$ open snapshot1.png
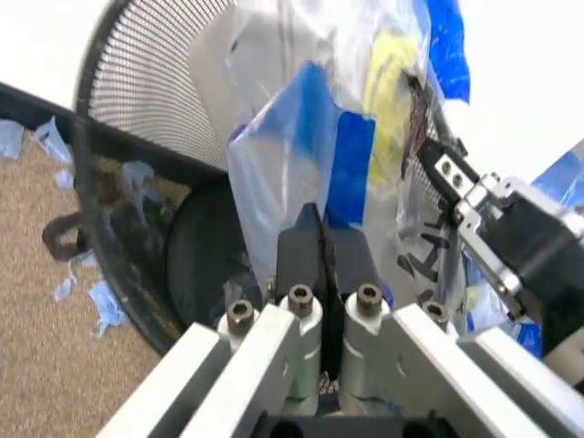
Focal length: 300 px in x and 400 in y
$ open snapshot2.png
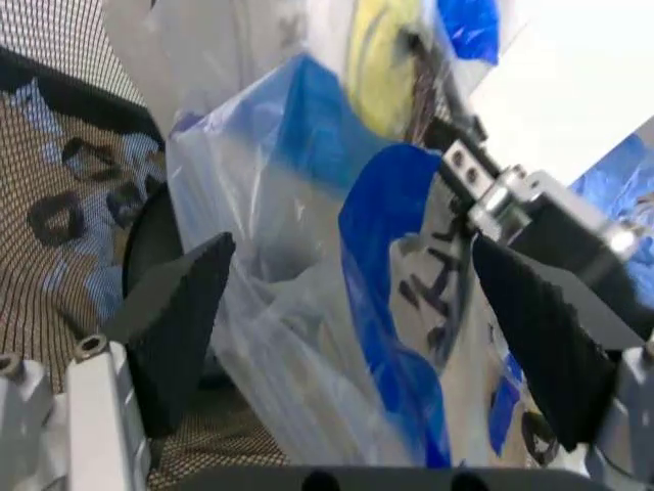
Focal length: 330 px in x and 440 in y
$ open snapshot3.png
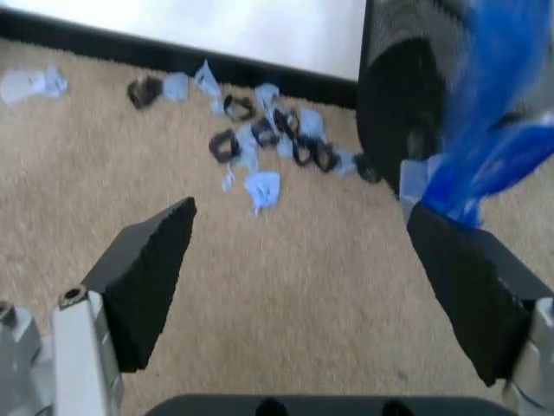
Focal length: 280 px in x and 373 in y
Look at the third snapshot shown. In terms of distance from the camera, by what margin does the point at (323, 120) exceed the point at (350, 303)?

14.4 centimetres.

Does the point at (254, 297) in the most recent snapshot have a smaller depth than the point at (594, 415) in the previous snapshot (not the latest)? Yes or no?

No.

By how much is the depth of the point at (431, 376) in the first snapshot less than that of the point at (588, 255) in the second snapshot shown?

5.6 centimetres.

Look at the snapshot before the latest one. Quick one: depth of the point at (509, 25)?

39.0 centimetres.

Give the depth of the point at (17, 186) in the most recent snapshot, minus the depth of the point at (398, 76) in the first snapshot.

21.8 centimetres.

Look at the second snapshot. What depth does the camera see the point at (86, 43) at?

40.6 centimetres.

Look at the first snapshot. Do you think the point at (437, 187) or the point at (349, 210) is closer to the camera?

The point at (349, 210).

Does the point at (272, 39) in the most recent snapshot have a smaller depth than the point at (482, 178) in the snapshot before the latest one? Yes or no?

No.

